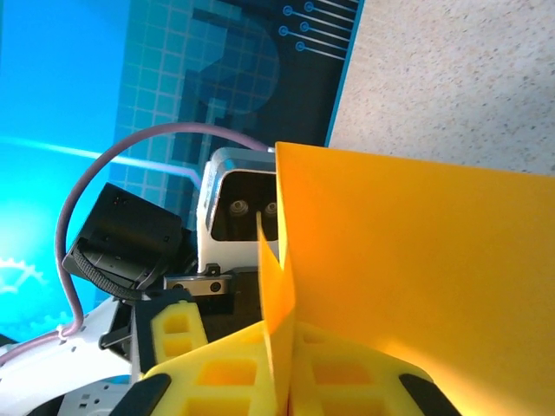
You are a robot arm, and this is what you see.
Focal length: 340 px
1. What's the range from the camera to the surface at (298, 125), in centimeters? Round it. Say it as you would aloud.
seventy-one centimetres
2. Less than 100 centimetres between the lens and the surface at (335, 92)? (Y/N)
Y
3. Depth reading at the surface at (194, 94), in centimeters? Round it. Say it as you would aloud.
sixty-five centimetres
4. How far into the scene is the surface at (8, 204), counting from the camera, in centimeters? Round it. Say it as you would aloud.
sixty centimetres
